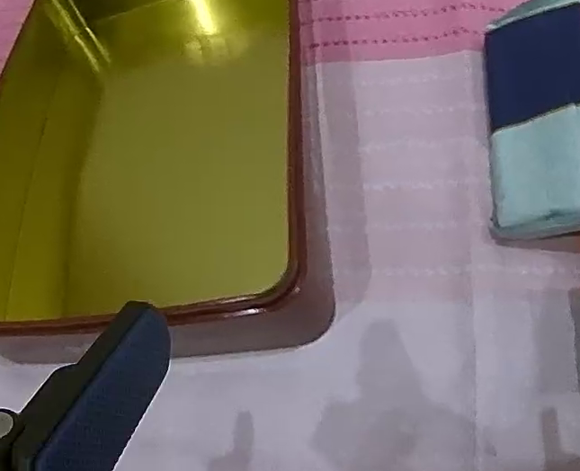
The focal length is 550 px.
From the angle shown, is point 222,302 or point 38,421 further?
point 222,302

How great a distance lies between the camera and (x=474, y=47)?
0.839 feet

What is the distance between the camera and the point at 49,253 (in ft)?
0.90

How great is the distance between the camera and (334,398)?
0.20 metres

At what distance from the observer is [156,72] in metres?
0.31

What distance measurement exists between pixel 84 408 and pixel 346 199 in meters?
0.17

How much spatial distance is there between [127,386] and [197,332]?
0.10m

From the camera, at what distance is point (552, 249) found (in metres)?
0.20

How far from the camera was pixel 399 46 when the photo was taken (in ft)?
0.89

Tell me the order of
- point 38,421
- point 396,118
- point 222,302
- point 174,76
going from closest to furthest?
point 38,421 < point 222,302 < point 396,118 < point 174,76

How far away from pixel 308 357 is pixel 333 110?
0.12 meters

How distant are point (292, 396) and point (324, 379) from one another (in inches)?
0.55

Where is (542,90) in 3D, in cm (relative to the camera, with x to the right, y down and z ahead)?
(10.5, -5.9, 20.7)

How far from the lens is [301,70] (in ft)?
0.72

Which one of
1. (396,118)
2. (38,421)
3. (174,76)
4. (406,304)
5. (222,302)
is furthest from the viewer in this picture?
(174,76)

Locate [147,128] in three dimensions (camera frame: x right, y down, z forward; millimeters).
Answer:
(-79, -55, 293)

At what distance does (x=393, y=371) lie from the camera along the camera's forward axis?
202 millimetres

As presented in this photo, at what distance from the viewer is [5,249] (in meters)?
0.27

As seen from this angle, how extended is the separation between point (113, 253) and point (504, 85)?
7.87 inches

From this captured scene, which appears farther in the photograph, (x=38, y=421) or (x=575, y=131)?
(x=575, y=131)

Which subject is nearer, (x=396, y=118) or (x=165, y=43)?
(x=396, y=118)

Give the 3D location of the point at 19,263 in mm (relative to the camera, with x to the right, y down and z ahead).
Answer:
(-146, 20, 272)

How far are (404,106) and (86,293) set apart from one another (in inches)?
7.06
